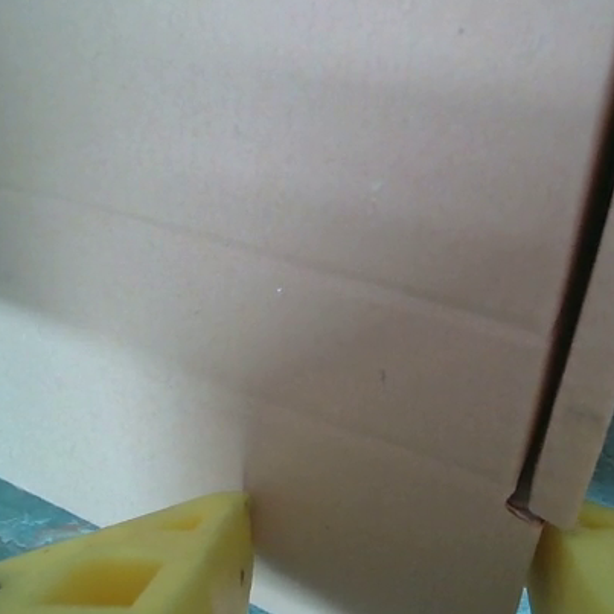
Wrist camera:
the salmon-orange thin cardboard paper box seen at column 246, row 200 left or right of hand	left
the salmon-orange thin cardboard paper box up/down offset (gripper frame) (inches; use signs: + is down)	-1.9
approach-axis distance from the jaw tips to the salmon-orange thin cardboard paper box (inches)	0.3
